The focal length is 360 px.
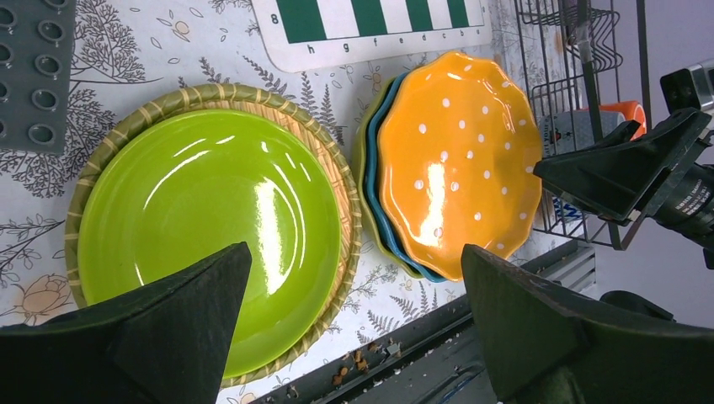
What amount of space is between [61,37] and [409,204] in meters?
0.227

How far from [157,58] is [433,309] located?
0.321m

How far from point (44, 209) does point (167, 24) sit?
4.70 inches

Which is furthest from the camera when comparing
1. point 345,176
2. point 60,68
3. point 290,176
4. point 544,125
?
point 544,125

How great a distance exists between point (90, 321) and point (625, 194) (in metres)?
0.360

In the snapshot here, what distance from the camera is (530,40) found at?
0.539m

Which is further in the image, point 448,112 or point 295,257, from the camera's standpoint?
point 448,112

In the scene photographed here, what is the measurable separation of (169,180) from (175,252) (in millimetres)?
39

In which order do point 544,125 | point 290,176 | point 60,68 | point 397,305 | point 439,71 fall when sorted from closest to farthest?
point 60,68 → point 290,176 → point 439,71 → point 397,305 → point 544,125

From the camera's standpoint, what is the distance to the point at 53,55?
0.166m

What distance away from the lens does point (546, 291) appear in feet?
0.301

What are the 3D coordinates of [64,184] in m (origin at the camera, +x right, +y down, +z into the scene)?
(-0.145, -0.010, 0.176)

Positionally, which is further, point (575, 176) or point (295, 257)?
point (575, 176)

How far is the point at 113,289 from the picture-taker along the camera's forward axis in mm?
165

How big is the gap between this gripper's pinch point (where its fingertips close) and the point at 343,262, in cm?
12.1

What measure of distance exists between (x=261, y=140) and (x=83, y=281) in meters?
0.115

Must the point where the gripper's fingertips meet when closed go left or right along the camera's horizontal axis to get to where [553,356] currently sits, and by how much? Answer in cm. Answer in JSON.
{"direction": "right", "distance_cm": 4.5}

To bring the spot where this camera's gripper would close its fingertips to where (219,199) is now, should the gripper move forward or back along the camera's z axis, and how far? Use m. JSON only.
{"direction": "forward", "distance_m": 0.063}

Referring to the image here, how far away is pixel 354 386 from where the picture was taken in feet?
1.030

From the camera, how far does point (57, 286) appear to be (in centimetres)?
17.4

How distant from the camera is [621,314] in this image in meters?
0.078

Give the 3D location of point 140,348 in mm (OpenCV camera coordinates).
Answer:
(-46, 30, 75)

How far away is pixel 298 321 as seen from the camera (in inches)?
9.28

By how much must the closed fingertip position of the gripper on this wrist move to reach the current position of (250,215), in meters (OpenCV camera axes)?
(-0.065, -0.013, 0.077)

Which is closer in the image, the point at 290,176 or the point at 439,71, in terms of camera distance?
the point at 290,176

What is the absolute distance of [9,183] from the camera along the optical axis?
163 millimetres

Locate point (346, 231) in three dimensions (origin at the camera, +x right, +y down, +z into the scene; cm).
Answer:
(-0.9, 1.9, 26.9)
